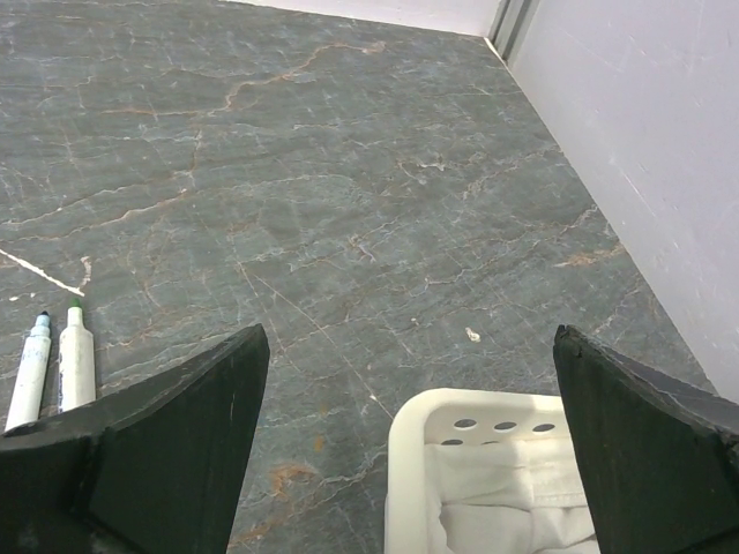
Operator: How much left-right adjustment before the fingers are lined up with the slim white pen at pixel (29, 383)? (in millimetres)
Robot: Laterally, the slim white pen at pixel (29, 383) lies away from the gripper tips by 156 mm to the left.
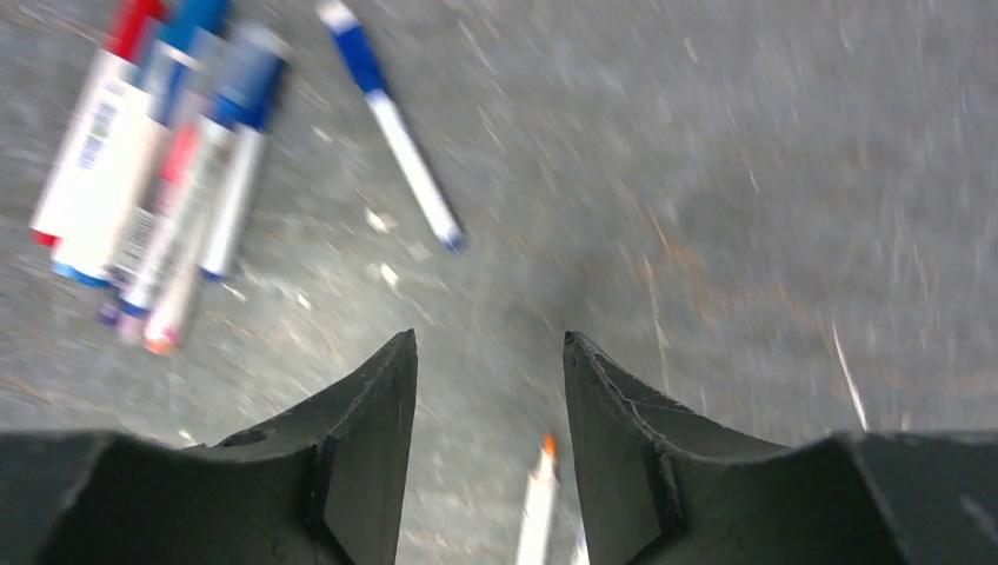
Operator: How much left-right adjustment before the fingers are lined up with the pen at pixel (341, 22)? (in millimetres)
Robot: Laterally, the pen at pixel (341, 22) lies away from the gripper tips by 64 mm to the left.
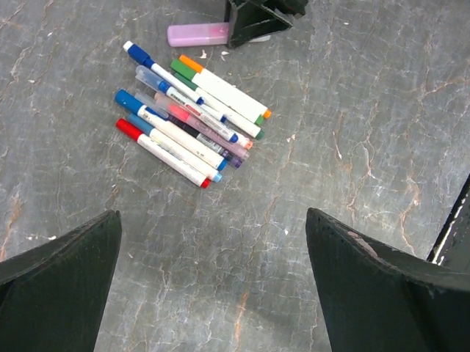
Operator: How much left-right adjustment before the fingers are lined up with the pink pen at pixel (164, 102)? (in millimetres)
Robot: Laterally, the pink pen at pixel (164, 102) lies away from the gripper tips by 53 mm to the left.
